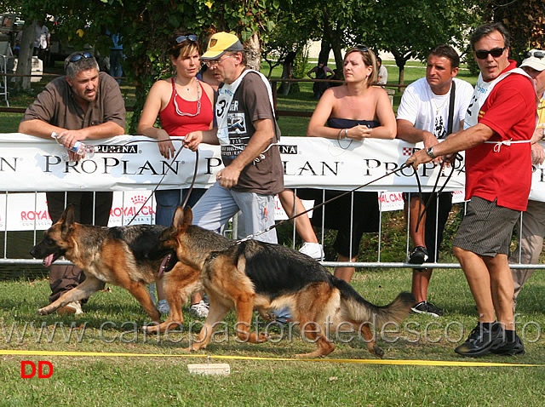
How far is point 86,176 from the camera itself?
13.6m

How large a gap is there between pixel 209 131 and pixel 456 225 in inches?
439

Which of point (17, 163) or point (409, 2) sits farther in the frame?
point (409, 2)

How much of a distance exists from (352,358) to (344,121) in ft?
10.0

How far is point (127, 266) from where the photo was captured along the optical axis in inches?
486

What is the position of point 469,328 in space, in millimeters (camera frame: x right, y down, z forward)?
(1658, 1049, 12945)

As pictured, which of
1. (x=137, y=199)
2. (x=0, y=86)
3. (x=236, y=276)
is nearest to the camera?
(x=236, y=276)

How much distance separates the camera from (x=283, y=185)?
12742 mm

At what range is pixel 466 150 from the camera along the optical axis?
35.8 feet

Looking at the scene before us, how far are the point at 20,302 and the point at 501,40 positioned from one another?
5.74m

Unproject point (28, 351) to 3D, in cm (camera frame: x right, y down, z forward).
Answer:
(-170, 103, 1073)

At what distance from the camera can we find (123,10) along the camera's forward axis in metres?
22.2

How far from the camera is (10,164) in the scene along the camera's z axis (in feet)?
44.1

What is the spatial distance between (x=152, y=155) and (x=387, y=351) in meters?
3.32

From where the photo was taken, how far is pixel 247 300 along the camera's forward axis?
10867 millimetres

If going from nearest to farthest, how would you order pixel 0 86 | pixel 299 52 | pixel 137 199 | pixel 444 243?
1. pixel 137 199
2. pixel 444 243
3. pixel 0 86
4. pixel 299 52

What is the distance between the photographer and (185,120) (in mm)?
13172

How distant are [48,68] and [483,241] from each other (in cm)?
6612

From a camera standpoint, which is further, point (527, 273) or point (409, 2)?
point (409, 2)

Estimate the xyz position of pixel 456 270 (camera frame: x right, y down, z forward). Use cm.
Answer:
(253, 92, 2112)

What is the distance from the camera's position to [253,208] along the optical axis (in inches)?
468

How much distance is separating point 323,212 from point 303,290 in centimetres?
341
